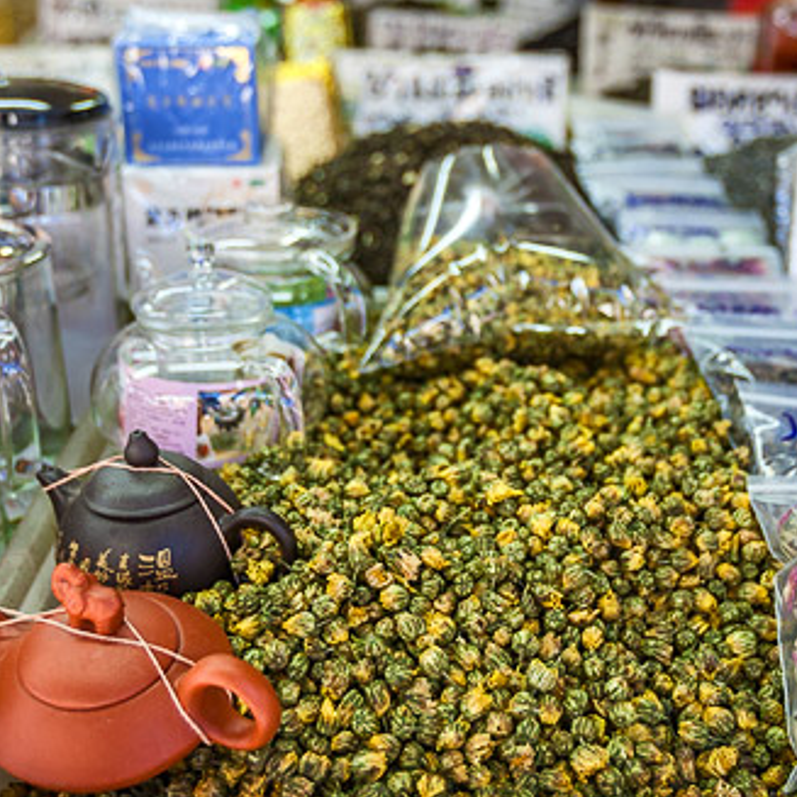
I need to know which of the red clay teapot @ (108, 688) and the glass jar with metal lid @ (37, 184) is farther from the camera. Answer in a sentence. It's the glass jar with metal lid.
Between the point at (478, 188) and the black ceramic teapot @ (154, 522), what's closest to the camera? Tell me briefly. Closer: the black ceramic teapot @ (154, 522)
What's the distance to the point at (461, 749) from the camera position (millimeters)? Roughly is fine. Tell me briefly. Close to 472 millimeters.
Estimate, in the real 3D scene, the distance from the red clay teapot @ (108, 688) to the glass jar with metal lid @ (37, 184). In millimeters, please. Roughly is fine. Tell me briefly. About 370 millimeters apart.
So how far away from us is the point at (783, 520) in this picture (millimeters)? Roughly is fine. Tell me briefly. Estimated at 541 millimeters.
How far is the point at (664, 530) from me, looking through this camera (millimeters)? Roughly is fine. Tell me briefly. Maybe 553 millimeters.
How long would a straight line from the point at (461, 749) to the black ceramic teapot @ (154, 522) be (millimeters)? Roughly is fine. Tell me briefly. approx 158 millimeters
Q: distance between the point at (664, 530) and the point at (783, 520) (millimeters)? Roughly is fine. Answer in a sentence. That's roughly 53 millimeters.
